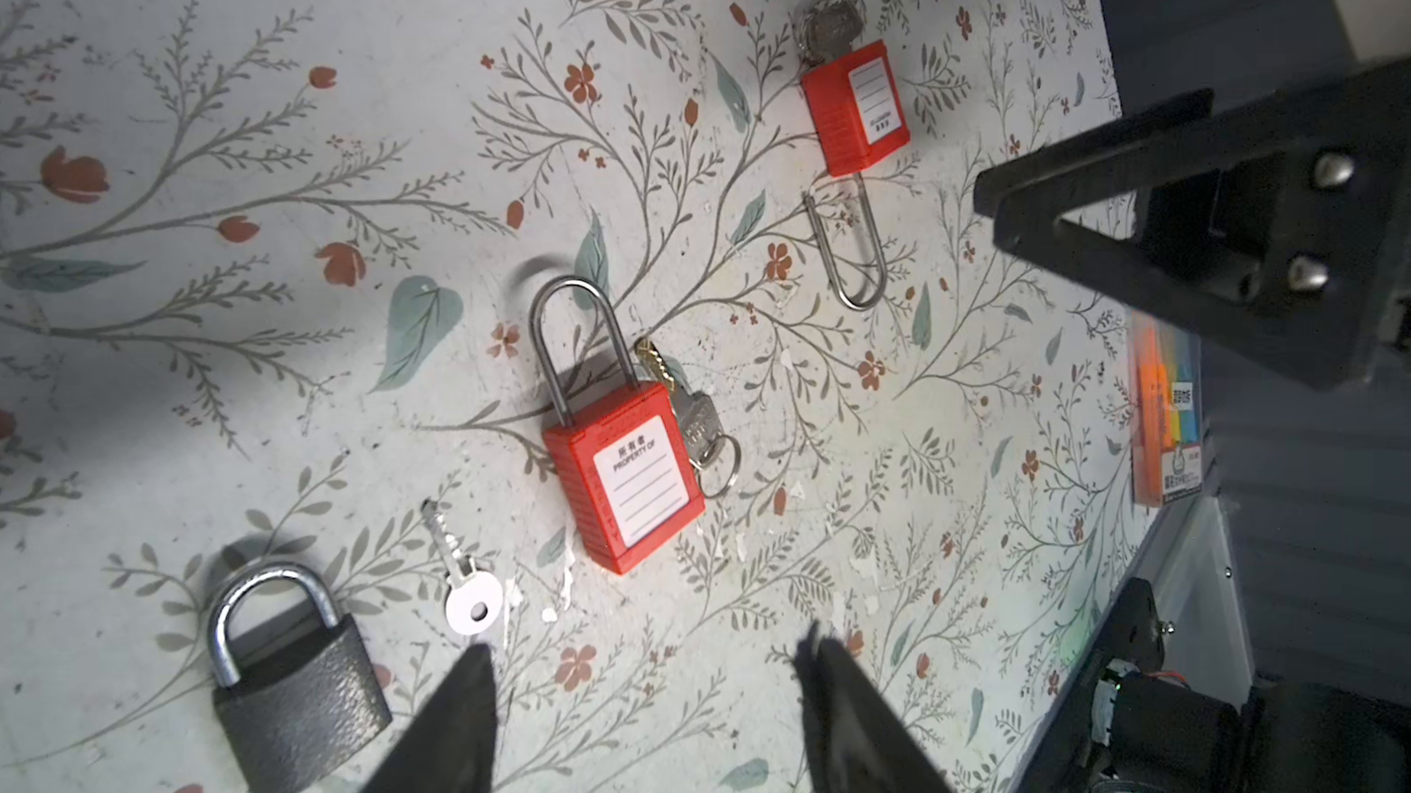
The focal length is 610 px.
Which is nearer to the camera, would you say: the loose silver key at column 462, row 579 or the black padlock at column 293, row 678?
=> black padlock
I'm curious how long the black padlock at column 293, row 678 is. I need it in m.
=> 0.052
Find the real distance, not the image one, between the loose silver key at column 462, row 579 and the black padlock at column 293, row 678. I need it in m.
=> 0.047
